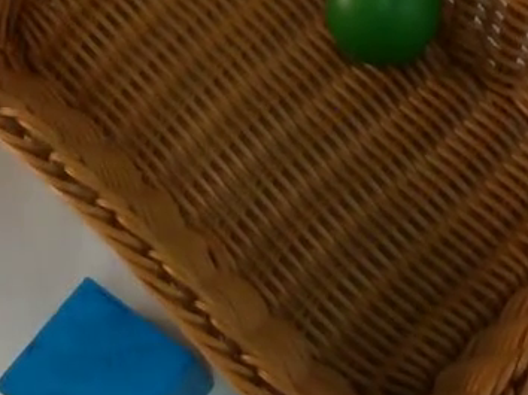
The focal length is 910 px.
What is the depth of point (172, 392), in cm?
30.8
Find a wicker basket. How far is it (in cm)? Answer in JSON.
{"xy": [270, 373], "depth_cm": 28.9}
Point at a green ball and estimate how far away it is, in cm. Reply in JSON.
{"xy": [384, 3], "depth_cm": 34.1}
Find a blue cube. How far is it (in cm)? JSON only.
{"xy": [106, 376], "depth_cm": 30.6}
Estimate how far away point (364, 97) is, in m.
0.365
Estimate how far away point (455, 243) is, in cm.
34.9
